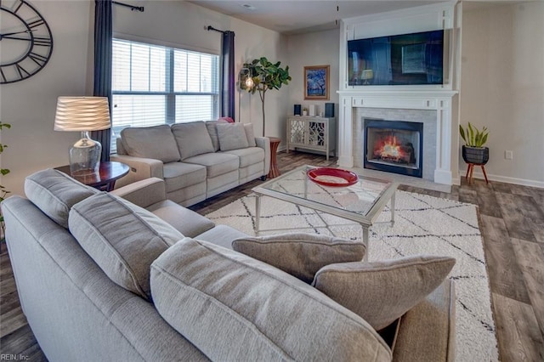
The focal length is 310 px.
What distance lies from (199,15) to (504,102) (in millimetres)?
4561

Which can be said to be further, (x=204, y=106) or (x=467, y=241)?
(x=204, y=106)

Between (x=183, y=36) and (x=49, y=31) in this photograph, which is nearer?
(x=49, y=31)

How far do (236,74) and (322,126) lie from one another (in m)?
1.96

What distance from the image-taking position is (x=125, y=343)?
0.73m

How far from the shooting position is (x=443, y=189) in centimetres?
433

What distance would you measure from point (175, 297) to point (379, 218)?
2.86m

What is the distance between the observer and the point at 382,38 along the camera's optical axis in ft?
15.6

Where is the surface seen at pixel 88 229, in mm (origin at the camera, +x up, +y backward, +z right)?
(-160, -1039, -611)

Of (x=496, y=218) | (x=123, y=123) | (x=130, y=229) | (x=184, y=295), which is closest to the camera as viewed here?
(x=184, y=295)

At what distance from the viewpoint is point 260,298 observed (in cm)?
64

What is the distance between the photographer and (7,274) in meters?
2.19

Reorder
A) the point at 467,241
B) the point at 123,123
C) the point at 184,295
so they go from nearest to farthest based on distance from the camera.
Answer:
the point at 184,295
the point at 467,241
the point at 123,123

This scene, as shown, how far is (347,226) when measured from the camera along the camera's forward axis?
3.08 m

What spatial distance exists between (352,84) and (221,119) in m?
2.30

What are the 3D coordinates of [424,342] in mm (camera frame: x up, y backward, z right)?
(-409, -791, 388)

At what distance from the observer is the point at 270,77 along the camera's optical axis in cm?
558

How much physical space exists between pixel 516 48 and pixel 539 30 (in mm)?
296

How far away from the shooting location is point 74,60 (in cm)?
317

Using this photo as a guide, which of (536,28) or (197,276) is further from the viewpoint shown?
(536,28)

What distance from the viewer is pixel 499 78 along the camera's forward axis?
14.5 feet

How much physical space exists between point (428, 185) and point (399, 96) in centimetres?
145

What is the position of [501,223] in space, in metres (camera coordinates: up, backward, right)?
(-0.43, -3.15, 2.32)
